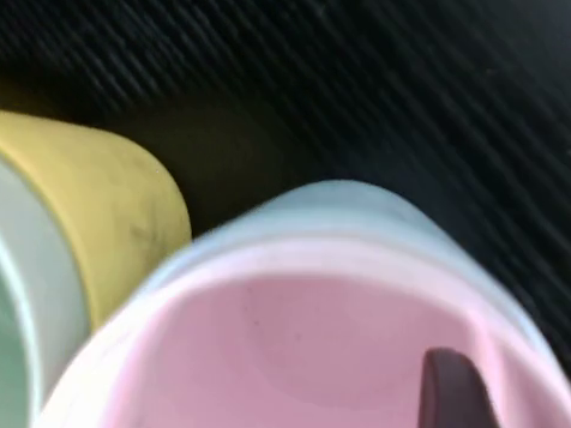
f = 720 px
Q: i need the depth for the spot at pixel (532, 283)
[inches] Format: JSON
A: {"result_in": 7.7}
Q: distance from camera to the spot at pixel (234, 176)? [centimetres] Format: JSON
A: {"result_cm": 20.6}
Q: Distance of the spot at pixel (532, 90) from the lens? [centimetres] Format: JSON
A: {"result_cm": 19.0}
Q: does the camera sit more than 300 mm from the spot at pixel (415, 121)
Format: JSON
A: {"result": false}
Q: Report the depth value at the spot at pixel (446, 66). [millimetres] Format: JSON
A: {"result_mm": 193}
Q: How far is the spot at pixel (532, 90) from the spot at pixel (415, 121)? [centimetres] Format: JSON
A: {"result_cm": 3.0}
